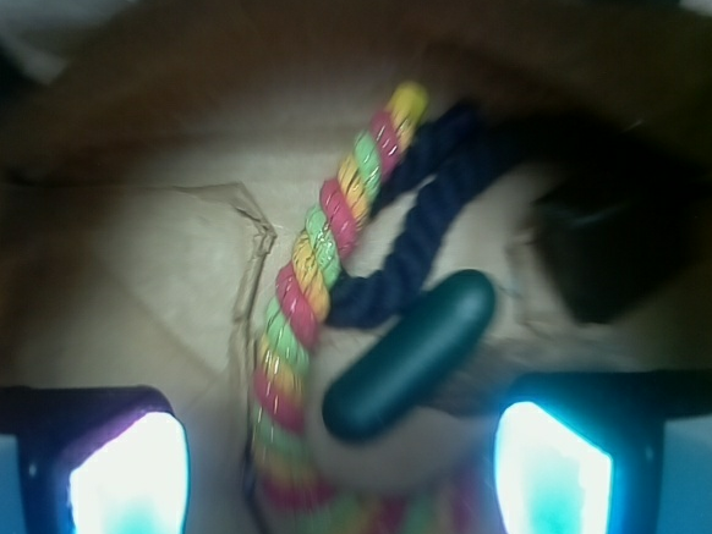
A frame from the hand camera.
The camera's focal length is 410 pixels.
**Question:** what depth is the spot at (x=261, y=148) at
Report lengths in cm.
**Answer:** Approx. 16 cm.

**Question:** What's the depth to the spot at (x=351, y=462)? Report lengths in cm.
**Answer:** Approx. 14 cm.

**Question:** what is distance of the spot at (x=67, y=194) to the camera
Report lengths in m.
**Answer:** Approx. 0.15 m.

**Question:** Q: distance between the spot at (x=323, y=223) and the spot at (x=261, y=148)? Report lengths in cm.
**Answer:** Approx. 5 cm.

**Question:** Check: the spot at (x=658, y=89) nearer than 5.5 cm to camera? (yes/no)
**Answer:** No.

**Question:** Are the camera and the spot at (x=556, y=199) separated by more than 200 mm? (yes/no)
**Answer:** No.

